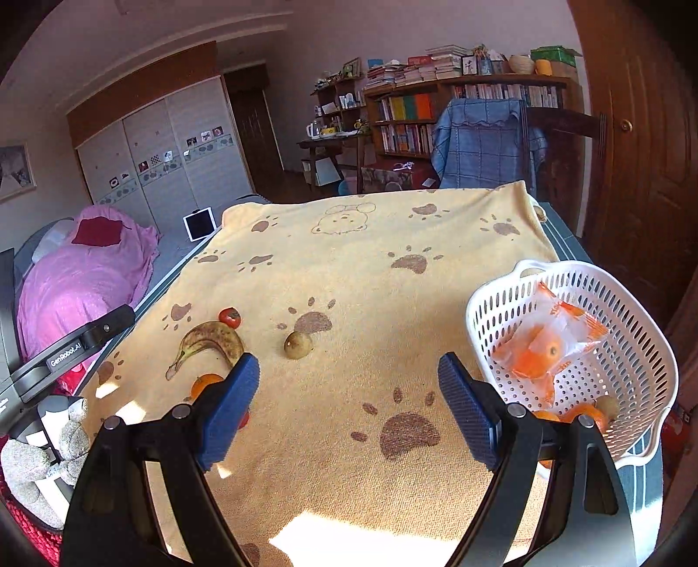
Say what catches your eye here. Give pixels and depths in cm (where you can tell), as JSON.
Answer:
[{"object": "white basket", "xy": [629, 349]}, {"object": "lone brown fruit", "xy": [298, 345], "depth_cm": 24.9}, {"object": "yellow paw-print blanket", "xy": [371, 262], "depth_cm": 35.6}]

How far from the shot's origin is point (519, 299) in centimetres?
19.3

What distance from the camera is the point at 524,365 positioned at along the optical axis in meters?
0.168

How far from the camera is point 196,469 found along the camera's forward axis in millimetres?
48

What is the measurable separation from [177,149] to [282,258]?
3706 mm

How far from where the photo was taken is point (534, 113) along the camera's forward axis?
75.7cm

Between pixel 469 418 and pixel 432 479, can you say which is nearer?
pixel 469 418

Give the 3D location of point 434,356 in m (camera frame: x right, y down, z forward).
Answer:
(0.078, 0.066, 0.229)

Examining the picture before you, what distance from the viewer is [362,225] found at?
44.9cm

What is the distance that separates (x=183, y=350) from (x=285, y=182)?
4.407 meters

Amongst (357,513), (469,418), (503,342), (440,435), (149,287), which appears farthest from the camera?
(149,287)

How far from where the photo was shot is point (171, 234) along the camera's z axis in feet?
6.738

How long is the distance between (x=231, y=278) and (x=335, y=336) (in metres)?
0.215

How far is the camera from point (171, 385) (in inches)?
9.88

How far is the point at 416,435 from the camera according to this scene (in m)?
0.176

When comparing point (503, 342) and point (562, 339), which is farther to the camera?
point (503, 342)

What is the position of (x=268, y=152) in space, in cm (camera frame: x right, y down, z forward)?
(-164.7, -269.6, 491.5)

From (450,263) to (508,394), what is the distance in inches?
7.14
